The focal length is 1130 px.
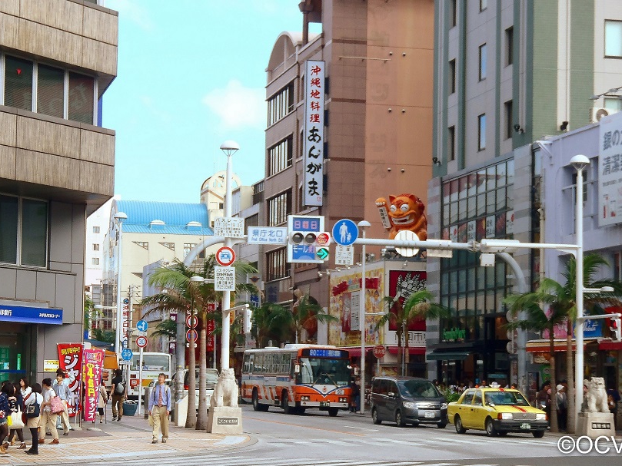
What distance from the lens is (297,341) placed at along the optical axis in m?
76.8

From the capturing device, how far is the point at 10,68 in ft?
101

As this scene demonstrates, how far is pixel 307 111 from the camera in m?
75.3

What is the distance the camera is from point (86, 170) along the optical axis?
3174cm

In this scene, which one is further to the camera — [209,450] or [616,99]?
[616,99]

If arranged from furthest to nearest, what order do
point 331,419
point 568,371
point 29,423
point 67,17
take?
point 331,419
point 568,371
point 67,17
point 29,423

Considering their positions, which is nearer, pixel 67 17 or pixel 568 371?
pixel 67 17

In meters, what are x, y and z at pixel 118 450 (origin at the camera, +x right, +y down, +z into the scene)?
(-4.46, 5.05, 26.21)

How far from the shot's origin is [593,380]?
3403 centimetres

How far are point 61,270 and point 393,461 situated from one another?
13093mm

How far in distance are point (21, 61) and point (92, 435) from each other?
1057 cm

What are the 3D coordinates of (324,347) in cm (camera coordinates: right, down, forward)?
(63, 520, 5139)

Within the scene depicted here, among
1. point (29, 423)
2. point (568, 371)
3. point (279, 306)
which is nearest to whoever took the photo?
point (29, 423)

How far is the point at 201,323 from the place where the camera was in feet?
120

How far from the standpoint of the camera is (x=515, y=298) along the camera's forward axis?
38.8 meters

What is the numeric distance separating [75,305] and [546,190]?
23.2m

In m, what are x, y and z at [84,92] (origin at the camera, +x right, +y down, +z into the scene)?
(-6.57, -4.08, 32.72)

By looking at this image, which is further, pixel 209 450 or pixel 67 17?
pixel 67 17

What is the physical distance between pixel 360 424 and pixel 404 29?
136 ft

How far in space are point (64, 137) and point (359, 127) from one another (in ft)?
156

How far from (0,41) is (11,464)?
497 inches

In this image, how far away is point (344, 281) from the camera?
71849 millimetres

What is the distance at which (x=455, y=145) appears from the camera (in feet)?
194
